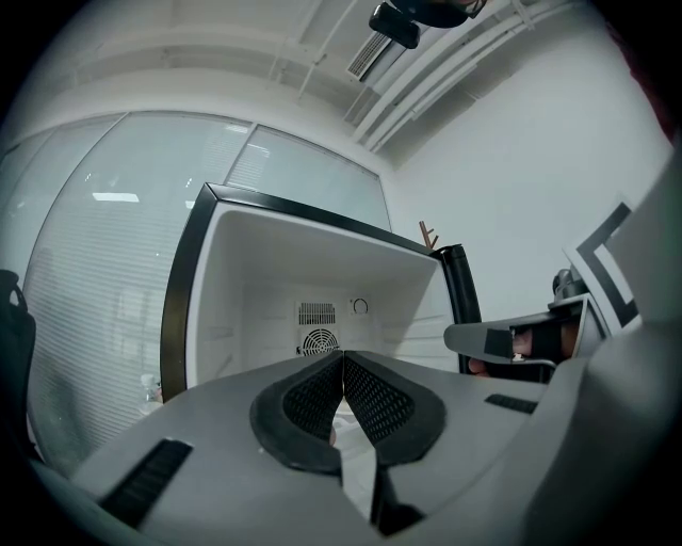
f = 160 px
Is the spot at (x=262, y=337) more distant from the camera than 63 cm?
no
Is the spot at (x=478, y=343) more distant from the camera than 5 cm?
yes
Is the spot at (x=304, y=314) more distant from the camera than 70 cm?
no
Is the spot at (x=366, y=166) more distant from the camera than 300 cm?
no
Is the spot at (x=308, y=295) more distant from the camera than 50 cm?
no
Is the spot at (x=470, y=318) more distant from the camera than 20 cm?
yes
